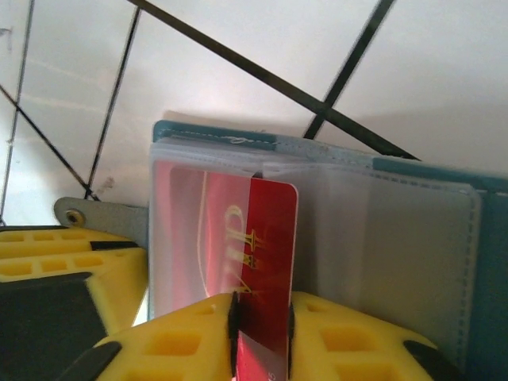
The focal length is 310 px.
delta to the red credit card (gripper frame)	Left: 8 mm, up: 23 mm, forward: 11 mm
